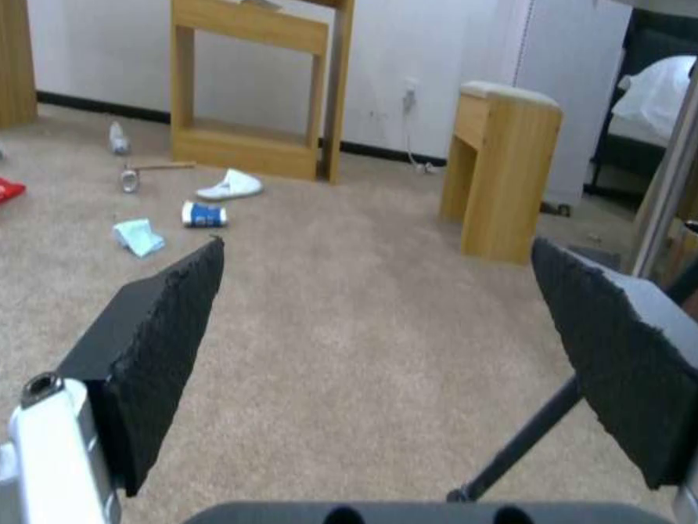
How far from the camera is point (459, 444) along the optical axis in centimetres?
58.2

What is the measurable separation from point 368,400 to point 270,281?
35.6 centimetres

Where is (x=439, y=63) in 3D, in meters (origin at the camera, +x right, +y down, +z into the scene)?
(0.530, -0.870, 2.169)

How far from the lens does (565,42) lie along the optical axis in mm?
1618

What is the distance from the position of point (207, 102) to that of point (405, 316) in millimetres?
1636

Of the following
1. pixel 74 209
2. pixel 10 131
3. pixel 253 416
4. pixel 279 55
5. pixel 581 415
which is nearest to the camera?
pixel 253 416

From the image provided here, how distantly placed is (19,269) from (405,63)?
1923mm

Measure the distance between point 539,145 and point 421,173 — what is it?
3.344 ft

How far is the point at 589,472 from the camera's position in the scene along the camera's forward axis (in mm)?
583

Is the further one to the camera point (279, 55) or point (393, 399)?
point (279, 55)

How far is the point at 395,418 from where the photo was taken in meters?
0.602

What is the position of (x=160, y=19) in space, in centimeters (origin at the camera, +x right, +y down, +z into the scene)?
(-96.0, -92.6, 187.8)

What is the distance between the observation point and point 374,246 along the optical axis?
1151 millimetres

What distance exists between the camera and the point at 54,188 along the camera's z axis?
1.073 metres

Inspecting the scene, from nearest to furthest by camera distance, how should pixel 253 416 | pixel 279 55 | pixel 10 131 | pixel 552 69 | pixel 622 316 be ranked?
1. pixel 622 316
2. pixel 253 416
3. pixel 10 131
4. pixel 552 69
5. pixel 279 55

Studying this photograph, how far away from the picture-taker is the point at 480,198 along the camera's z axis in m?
1.174

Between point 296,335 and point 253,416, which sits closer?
point 253,416

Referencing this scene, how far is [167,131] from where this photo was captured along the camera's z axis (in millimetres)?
1841

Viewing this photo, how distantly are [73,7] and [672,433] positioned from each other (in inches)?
95.12

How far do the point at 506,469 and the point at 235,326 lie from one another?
1.628 feet

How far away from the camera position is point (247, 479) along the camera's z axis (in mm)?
474

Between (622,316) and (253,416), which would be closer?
(622,316)

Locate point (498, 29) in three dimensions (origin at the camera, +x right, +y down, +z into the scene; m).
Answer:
(0.713, -0.834, 1.762)
